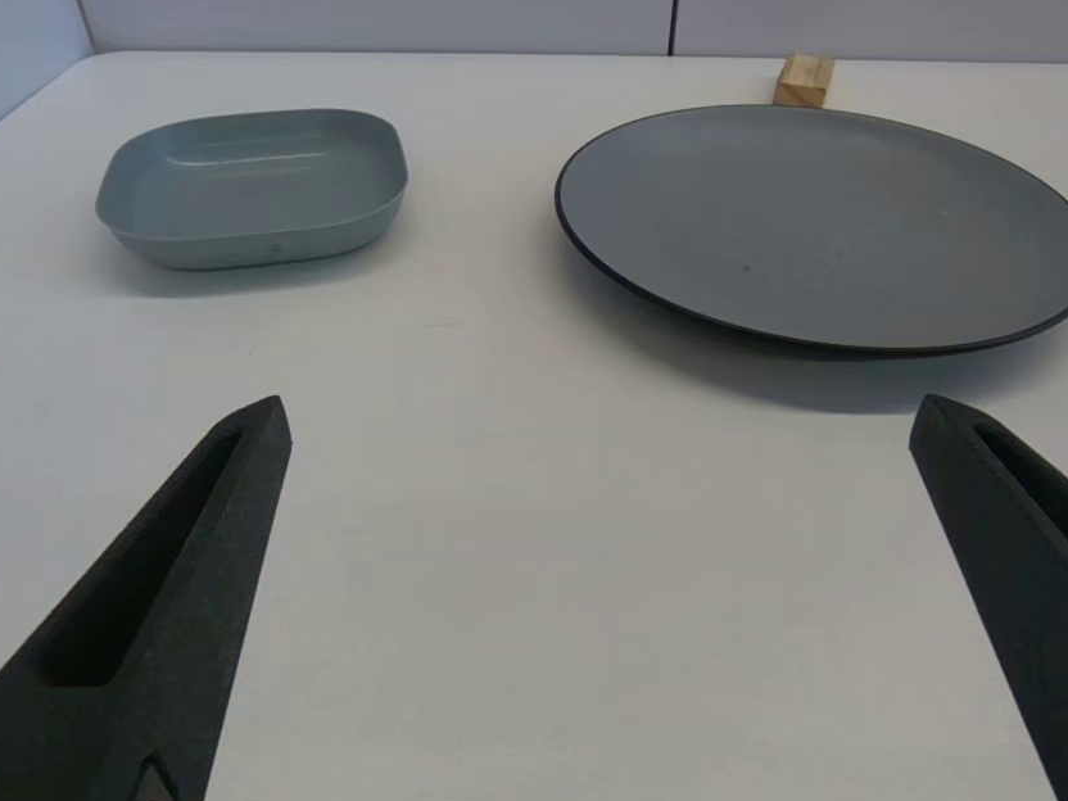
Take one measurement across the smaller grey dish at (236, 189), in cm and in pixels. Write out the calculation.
Actual span ≈ 13.6 cm
Opposite edges: (96, 204), (406, 173)
Span in the image = √((406 - 96)² + (204 - 173)²) = 312 px
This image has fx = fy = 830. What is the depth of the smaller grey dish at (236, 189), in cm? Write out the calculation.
Distance from the camera = focal length · actual span / span in the image = 830 · 13.6 / 312 = 36.2 cm
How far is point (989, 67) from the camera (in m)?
0.569
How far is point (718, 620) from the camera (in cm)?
22.3
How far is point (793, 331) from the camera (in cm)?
30.7
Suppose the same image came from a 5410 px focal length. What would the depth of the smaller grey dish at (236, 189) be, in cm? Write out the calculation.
Distance from the camera = focal length · actual span / span in the image = 5410 · 13.6 / 312 = 235.8 cm
